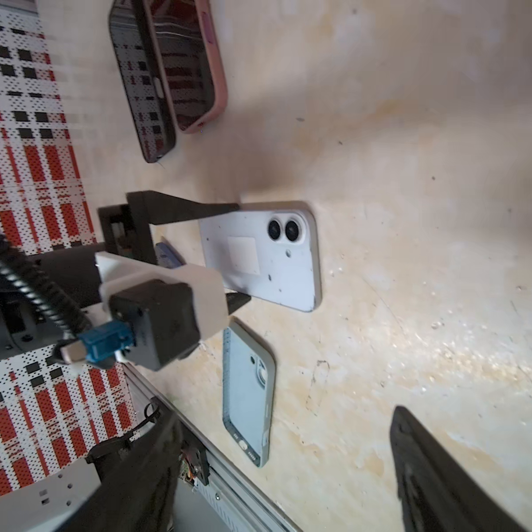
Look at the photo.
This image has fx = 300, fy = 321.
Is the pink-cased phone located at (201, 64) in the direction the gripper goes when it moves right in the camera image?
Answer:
no
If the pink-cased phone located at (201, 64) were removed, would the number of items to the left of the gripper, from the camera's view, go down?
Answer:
yes
